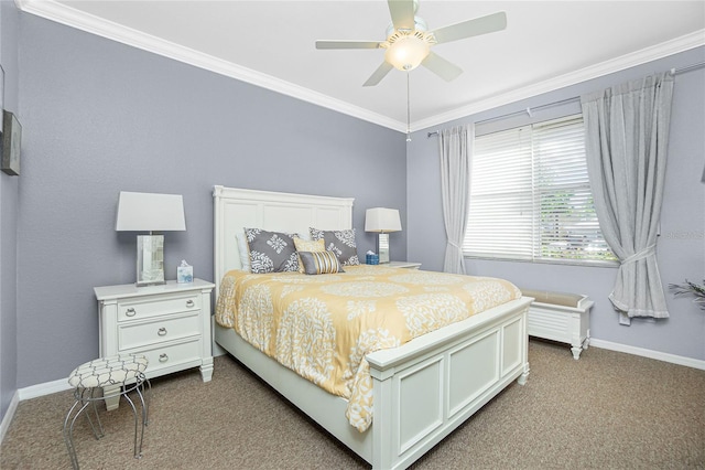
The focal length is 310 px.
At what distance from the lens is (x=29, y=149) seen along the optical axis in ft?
7.22

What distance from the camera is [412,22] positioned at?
1.76m

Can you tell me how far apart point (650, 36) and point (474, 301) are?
2876 millimetres

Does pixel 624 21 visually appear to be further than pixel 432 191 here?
No

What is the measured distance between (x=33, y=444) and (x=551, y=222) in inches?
178

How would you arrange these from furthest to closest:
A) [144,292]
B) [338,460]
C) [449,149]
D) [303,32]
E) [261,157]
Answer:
[449,149]
[261,157]
[303,32]
[144,292]
[338,460]

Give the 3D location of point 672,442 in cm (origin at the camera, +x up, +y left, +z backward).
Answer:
(-113, -173, -170)

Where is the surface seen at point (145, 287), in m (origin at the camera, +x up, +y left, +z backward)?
(-0.39, 1.55, -2.35)

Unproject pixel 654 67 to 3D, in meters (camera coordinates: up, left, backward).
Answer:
(1.53, -2.78, -2.89)

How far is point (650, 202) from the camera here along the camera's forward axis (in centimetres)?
282

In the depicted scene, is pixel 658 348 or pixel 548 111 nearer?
pixel 658 348

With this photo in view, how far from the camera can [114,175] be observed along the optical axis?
252cm

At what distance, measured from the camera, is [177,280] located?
103 inches

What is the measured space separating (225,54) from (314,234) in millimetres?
1915

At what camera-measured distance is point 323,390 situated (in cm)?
161

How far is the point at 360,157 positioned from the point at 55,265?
10.9ft

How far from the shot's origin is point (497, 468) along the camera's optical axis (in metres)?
1.52

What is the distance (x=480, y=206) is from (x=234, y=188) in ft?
10.1

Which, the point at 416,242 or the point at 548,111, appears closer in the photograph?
the point at 548,111

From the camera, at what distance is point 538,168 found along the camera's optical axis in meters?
3.64

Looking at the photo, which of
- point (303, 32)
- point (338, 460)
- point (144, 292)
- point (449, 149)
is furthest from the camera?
point (449, 149)

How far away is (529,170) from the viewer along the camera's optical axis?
12.2 ft

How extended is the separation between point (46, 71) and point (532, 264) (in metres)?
4.80
